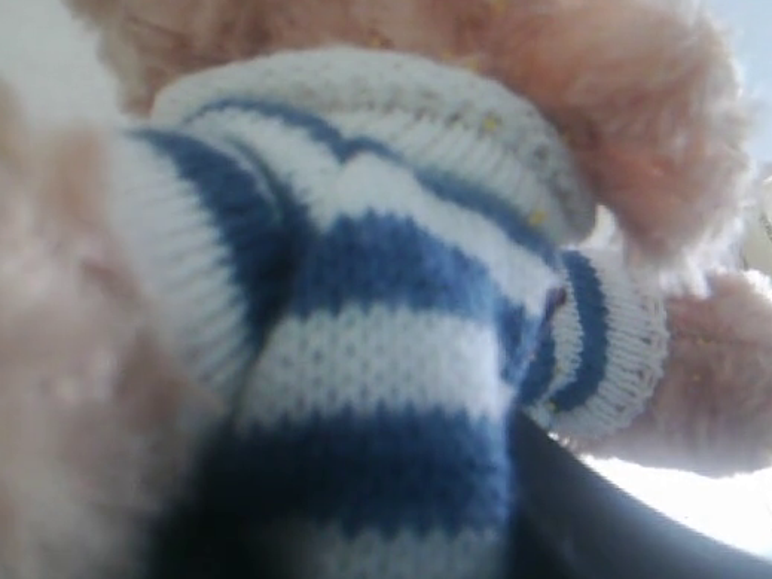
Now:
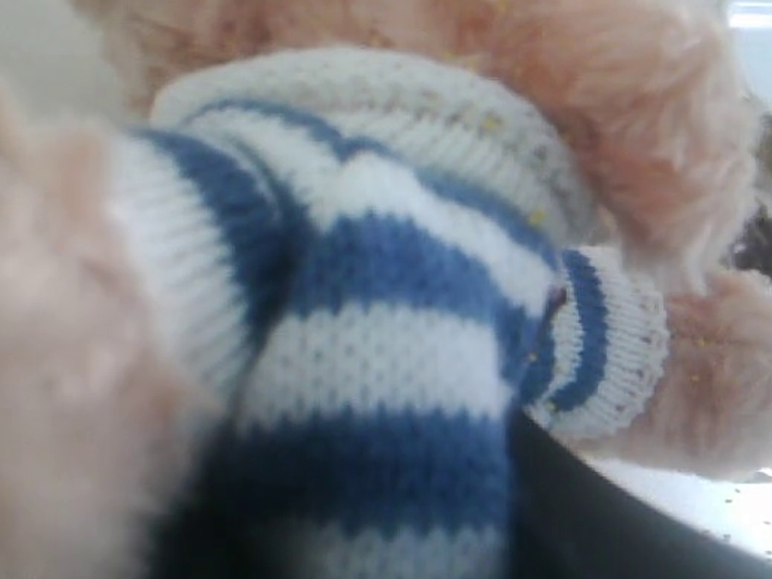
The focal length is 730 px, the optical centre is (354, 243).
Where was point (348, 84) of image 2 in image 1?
moved
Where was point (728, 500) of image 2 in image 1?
hidden
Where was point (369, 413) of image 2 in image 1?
moved
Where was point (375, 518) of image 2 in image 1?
moved
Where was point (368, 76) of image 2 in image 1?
moved
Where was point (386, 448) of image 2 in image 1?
moved
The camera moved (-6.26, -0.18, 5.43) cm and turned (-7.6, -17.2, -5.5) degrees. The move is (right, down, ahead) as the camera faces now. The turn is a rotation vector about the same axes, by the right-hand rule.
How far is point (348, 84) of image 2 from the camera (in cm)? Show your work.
Same point in image 1: it moved, so can't triangulate
Estimated depth ≈ 9.5 cm
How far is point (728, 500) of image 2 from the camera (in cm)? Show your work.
Same point in image 1: hidden, so can't triangulate
Estimated depth ≈ 29.8 cm
